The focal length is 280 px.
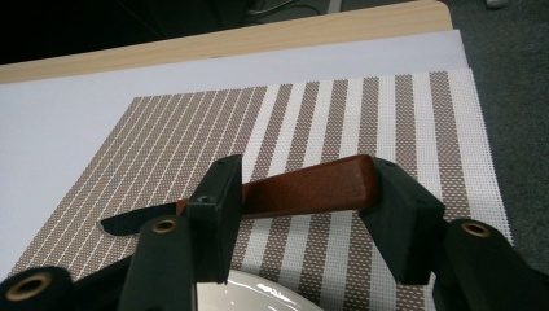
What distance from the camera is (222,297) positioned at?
13.1 cm

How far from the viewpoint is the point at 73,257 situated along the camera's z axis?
0.637 ft

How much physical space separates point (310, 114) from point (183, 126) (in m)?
0.112

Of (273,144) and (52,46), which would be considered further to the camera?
(52,46)

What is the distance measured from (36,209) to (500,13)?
69.51 inches

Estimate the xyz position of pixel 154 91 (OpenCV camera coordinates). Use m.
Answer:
(-0.125, -0.067, 0.293)

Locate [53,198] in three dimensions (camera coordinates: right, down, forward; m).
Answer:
(-0.187, 0.037, 0.237)

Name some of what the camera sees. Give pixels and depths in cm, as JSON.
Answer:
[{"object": "dark blade", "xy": [136, 219], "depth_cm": 17.1}]

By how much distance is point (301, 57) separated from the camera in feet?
0.847

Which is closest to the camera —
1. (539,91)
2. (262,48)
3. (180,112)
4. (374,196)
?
(374,196)

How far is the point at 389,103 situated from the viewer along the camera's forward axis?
197mm

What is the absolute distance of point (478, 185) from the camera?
0.148 metres

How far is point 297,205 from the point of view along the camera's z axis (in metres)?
0.093

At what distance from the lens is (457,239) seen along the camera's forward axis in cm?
6.2

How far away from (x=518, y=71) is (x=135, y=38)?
173.8 centimetres

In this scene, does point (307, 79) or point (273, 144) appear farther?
point (307, 79)

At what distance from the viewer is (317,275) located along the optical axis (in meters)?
0.144

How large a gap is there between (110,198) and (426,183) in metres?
0.221
